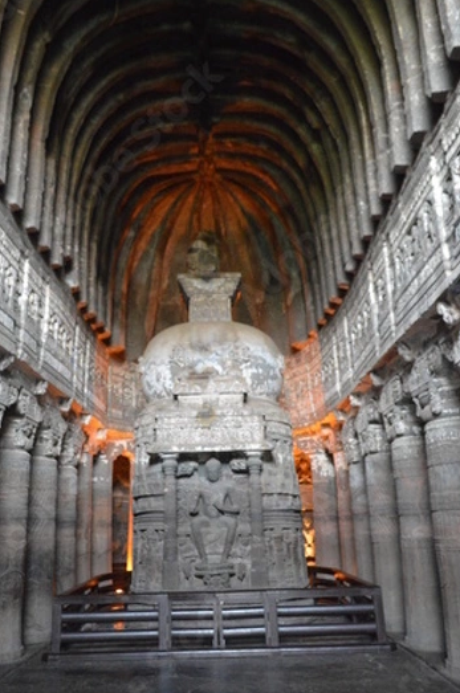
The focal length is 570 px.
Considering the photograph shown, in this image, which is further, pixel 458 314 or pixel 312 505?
pixel 312 505

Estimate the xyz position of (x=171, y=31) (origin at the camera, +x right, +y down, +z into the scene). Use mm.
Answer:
(-1281, -6907, 12578)

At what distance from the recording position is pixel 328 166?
13637 mm

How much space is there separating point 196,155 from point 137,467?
10.1 meters

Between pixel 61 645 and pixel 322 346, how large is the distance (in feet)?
33.4

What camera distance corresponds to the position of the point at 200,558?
10012 mm

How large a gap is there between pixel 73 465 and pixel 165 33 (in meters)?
9.87

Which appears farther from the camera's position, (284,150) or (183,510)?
(284,150)

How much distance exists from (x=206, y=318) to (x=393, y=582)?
6.99 metres

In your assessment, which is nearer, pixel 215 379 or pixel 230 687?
pixel 230 687

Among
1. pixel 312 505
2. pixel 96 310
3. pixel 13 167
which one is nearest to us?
pixel 13 167

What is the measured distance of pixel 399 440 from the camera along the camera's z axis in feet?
32.9

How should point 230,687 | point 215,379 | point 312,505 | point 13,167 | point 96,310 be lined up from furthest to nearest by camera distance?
point 312,505
point 96,310
point 215,379
point 13,167
point 230,687

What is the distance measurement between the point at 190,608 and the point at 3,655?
2.96 m

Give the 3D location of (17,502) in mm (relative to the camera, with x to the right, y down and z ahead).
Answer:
(-3533, 2606, 9358)

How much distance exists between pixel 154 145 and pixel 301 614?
12427 mm

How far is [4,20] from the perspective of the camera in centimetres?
907

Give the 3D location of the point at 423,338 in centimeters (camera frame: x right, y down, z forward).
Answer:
(296, -12, 877)

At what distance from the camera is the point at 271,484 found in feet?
35.2

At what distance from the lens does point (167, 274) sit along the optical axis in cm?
2016

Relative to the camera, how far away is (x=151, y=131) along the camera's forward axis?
15093mm

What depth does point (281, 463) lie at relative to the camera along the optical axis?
36.1ft

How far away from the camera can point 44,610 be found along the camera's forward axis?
10.2 metres
